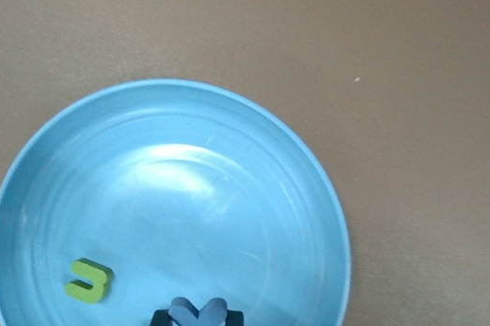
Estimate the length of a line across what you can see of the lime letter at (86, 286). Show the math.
Real span: about 2.4 cm
Opposite edges: (82, 300), (95, 262)
Span in the image = sqrt((95 - 82)^2 + (300 - 262)^2) = 40 px
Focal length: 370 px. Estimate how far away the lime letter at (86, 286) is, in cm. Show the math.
Distance = focal length * real span / span in the image = 370 * 2.4 / 40 = 22.2 cm
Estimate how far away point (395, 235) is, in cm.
21.1
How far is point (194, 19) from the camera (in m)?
0.209
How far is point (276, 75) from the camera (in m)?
0.209
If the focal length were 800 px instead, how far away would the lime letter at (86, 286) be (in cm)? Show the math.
Distance = focal length * real span / span in the image = 800 * 2.4 / 40 = 48.0 cm
